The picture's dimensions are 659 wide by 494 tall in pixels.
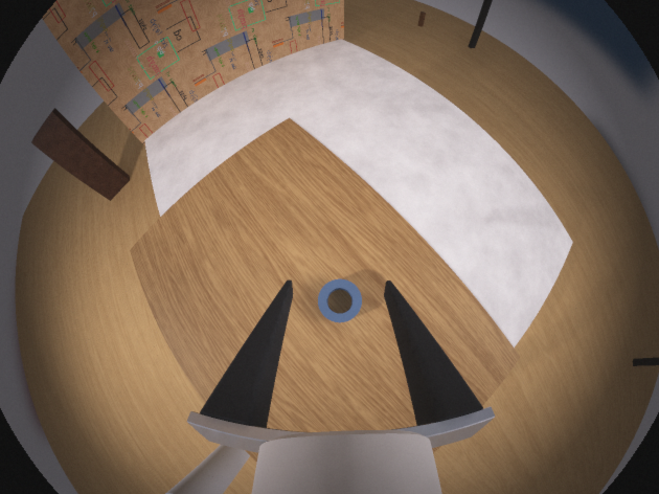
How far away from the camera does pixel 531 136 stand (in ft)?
3.89

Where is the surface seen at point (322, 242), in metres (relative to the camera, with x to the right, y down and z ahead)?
(-0.010, -0.007, 0.320)

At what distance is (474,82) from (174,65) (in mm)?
2217

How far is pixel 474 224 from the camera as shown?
1.051 feet

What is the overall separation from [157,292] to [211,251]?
0.429 ft

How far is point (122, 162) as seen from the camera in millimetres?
1270

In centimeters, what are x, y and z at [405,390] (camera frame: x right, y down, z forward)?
(10.2, 19.4, 25.5)

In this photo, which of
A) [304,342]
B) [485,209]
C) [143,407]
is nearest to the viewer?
[304,342]

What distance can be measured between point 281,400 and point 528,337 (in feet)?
4.10

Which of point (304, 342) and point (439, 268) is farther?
point (439, 268)

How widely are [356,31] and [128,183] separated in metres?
2.59

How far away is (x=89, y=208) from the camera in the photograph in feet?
3.84

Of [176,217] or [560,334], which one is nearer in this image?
[176,217]

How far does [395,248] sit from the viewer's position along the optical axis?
0.31m

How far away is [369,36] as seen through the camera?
1.62 metres

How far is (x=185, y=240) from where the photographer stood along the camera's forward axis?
331 mm

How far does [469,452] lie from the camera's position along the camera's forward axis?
64.9 centimetres

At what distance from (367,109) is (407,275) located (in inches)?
13.10

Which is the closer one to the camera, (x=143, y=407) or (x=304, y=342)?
(x=304, y=342)

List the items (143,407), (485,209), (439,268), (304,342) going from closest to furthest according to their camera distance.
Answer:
(304,342), (439,268), (485,209), (143,407)

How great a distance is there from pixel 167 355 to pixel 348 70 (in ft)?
4.47

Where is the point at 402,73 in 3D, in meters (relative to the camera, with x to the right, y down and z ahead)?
(0.184, -0.438, 0.444)

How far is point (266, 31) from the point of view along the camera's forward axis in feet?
1.27
